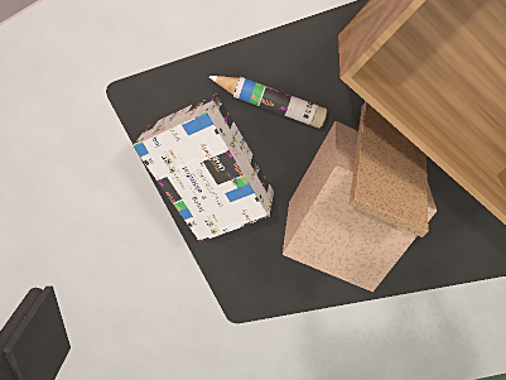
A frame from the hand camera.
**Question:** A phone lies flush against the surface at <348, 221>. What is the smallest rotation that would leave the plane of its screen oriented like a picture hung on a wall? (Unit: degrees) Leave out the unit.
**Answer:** 90

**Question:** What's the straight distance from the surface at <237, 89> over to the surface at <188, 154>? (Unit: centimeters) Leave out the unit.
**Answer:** 6.8

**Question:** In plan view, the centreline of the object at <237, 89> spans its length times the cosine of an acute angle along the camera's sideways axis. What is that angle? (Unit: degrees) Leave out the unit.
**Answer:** 18

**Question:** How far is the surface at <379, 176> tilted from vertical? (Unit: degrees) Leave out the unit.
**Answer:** 15

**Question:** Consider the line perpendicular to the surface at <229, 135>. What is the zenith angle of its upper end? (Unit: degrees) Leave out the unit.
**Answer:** 89

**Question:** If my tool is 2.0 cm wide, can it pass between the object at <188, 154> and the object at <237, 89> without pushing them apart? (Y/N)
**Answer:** N

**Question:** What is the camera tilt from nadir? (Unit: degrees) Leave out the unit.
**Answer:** 33

